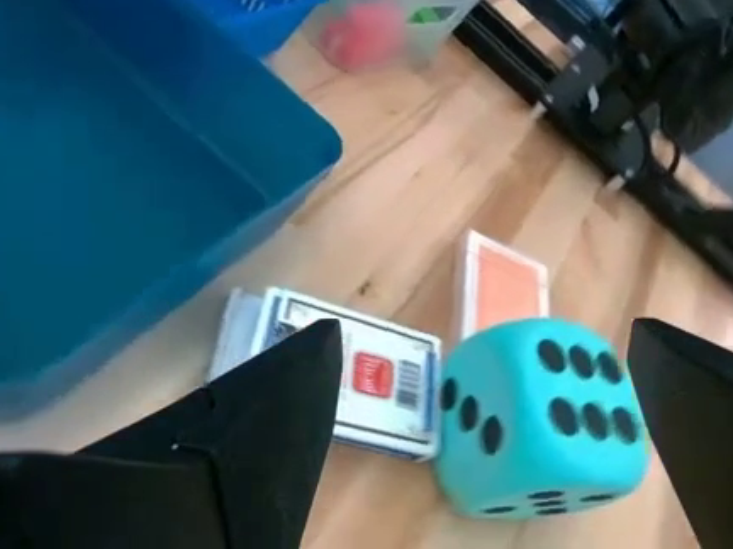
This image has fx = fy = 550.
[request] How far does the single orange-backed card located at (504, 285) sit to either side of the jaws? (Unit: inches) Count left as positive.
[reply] -1.1
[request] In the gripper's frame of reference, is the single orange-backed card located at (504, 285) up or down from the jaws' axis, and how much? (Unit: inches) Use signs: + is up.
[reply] -3.6
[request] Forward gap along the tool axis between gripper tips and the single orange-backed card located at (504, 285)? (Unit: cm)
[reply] 23.5
